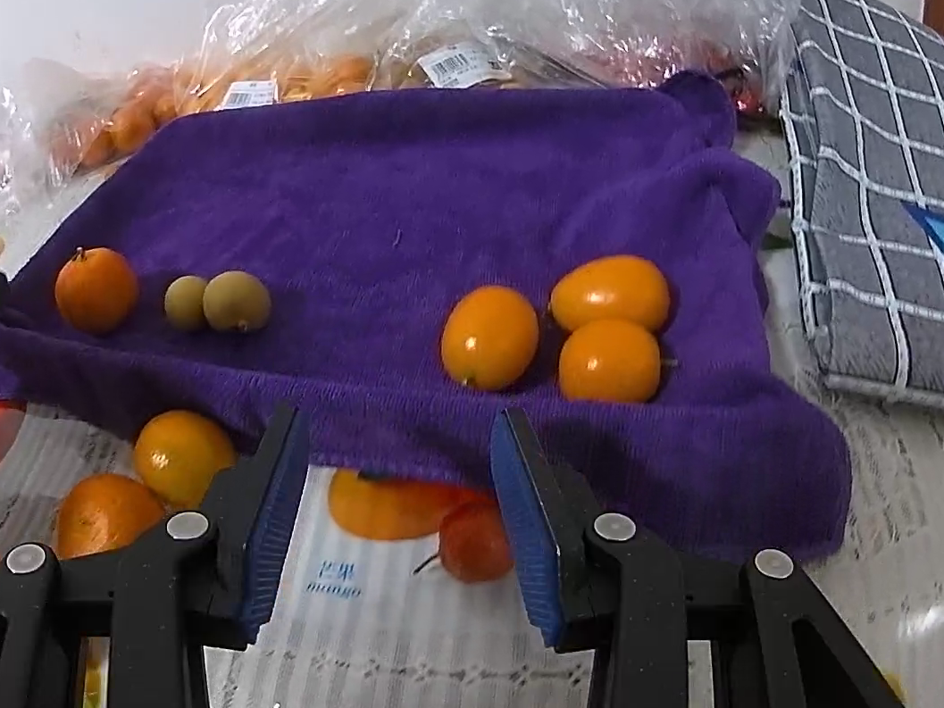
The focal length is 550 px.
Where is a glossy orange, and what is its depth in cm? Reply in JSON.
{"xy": [493, 329], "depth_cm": 17.5}
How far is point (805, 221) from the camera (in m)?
0.196
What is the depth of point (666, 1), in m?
0.270
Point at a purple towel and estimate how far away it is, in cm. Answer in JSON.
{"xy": [369, 208], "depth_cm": 28.4}
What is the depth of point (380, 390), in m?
0.154
